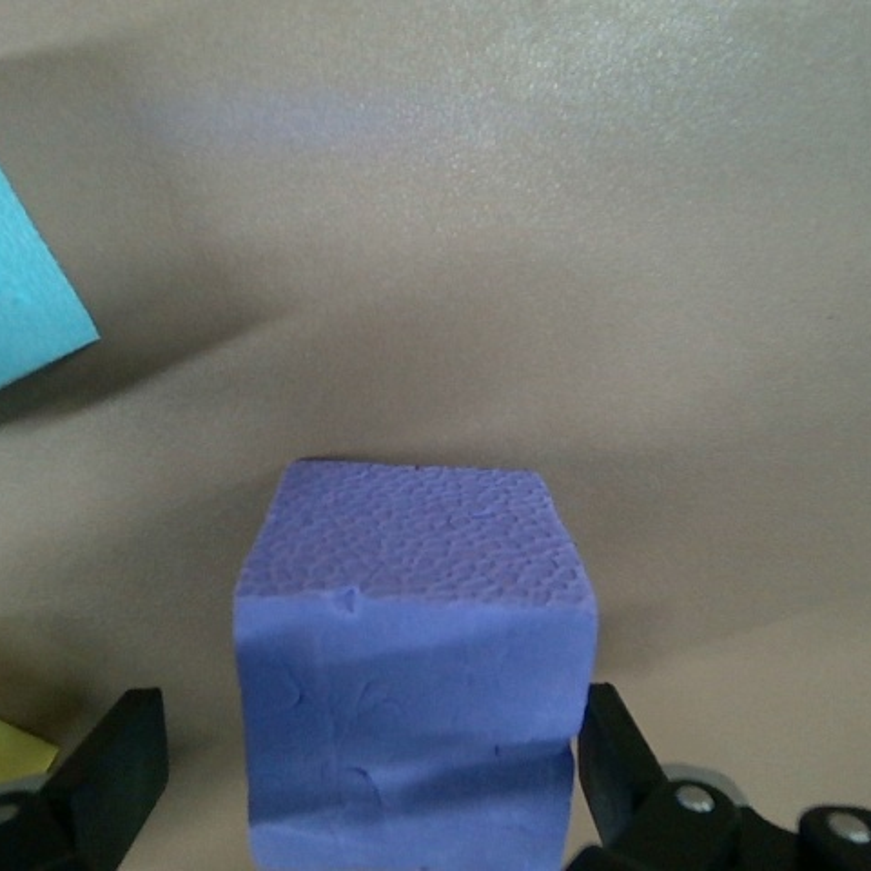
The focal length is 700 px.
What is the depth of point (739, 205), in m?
0.146
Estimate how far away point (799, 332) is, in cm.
15.5
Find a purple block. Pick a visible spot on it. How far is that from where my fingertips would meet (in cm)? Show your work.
Where the fingertips would meet: pixel (373, 694), depth ~ 16.4 cm
Purple block: pixel (414, 661), depth ~ 11.4 cm
Forward = object depth - fingertip depth = 11.4 - 16.4 = -5.0 cm
Right of the fingertips ~ 1.0 cm
Down from the fingertips ~ -2.3 cm
Distance = sqrt(forward**2 + right**2 + down**2) = sqrt((-5.0)**2 + 1.0**2 + (-2.3)**2) = 5.6 cm
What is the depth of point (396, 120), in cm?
14.0
